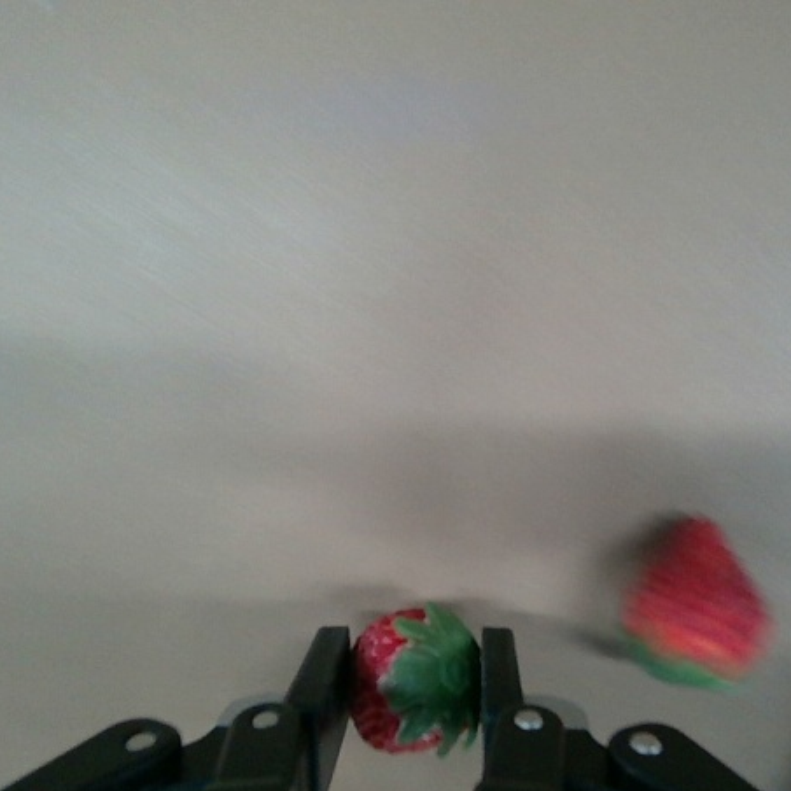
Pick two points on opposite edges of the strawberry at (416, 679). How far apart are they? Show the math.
Actual span ~ 2.9 cm
Opposite edges: (412, 751), (420, 610)
Apparent span = sqrt((420 - 412)**2 + (751 - 610)**2) = 141 px
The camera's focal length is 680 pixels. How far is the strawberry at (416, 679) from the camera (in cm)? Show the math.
Depth = focal length * actual span / apparent span = 680 * 2.9 / 141 = 14.0 cm
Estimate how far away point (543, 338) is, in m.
0.166
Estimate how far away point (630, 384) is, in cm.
16.7
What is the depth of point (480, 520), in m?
0.171
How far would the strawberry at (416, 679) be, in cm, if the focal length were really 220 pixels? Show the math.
Depth = focal length * actual span / apparent span = 220 * 2.9 / 141 = 4.5 cm
